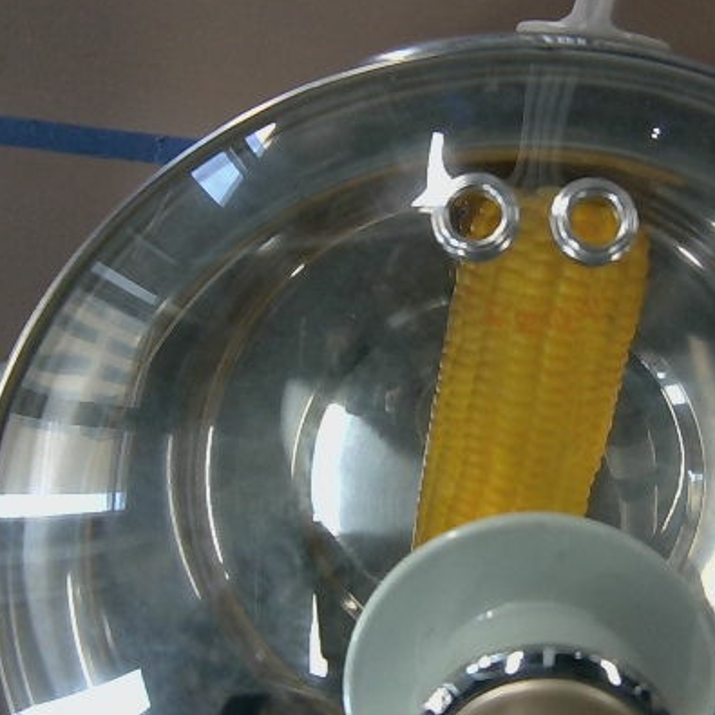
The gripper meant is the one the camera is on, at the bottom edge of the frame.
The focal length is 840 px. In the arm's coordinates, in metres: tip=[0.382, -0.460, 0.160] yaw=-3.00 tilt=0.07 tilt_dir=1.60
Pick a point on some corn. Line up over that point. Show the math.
Corn: at (542, 324)
Spot straight below the gripper: (523, 705)
Gap right in the image ≈ 0.010 m
Gap up in the image ≈ 0.067 m
Image right, in the arm's axes = (cos(yaw), sin(yaw)) = (cos(-3.00), sin(-3.00)) = (-0.990, -0.141)
Image up, in the arm's axes = (-sin(yaw), cos(yaw)) = (0.141, -0.990)
Move = gap right × image right + gap up × image up = 0.010 × (-0.990, -0.141) + 0.067 × (0.141, -0.990) = (0.000, -0.068) m
Target = tip + move = (0.382, -0.460) + (0.000, -0.068) = (0.382, -0.528) m
Distance to move = √(0.000² + (-0.068)²) = 0.068 m
Already lined up (within 0.02 m)? 0.068 ≥ 0.02, so no
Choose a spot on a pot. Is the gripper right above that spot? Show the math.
Pot: at (196, 473)
Spot straight below the gripper: (523, 705)
Gap right in the image ≈ -0.087 m
Gap up in the image ≈ 0.025 m
Image right, in the arm's axes = (cos(yaw), sin(yaw)) = (cos(-3.00), sin(-3.00)) = (-0.990, -0.141)
Image up, in the arm's axes = (-sin(yaw), cos(yaw)) = (0.141, -0.990)
Move = gap right × image right + gap up × image up = -0.087 × (-0.990, -0.141) + 0.025 × (0.141, -0.990) = (0.090, -0.012) m
Target = tip + move = (0.382, -0.460) + (0.090, -0.012) = (0.472, -0.472) m
Distance to move = √(0.090² + (-0.012)²) = 0.091 m
Lined up (within 0.02 m)? 0.091 ≥ 0.02, so no
